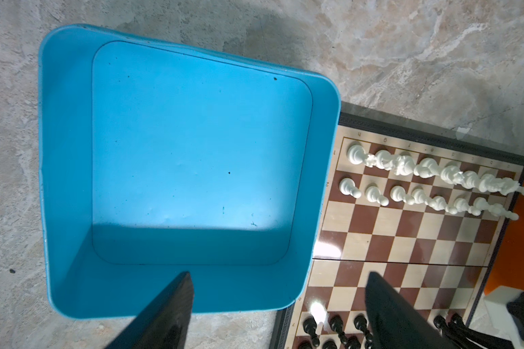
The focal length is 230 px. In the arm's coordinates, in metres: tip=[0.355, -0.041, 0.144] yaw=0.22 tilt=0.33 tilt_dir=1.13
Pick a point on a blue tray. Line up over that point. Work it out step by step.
Blue tray: at (63, 153)
Where the gripper would land: (247, 178)
Offset right in the picture ~ -0.124 m
Offset up in the picture ~ 0.038 m
Picture right, in the arm's axes = (cos(yaw), sin(yaw)) = (cos(0.22), sin(0.22)) = (0.976, 0.218)
Picture up, in the arm's axes = (-sin(yaw), cos(yaw)) = (-0.218, 0.976)
Move = offset right * picture right + offset up * picture up = -0.124 * (0.976, 0.218) + 0.038 * (-0.218, 0.976) = (-0.129, 0.010) m
Goal = tip + move = (0.355, -0.041) + (-0.129, 0.010) = (0.226, -0.031) m
Distance to move = sqrt((-0.129)**2 + 0.010**2) = 0.129 m
Lined up before moving (within 0.02 m)? 0.129 >= 0.02, so no
